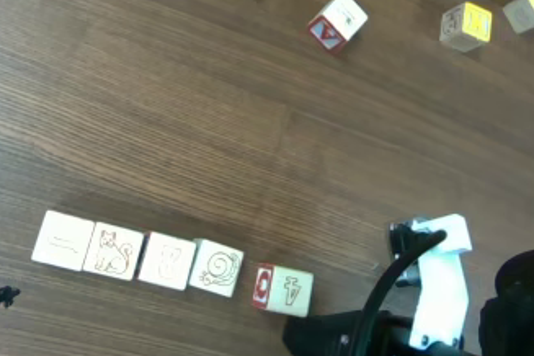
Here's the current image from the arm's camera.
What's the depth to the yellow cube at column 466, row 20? 45.2 centimeters from the camera.
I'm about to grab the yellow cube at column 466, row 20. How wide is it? I'd put it at 4.3 centimeters.
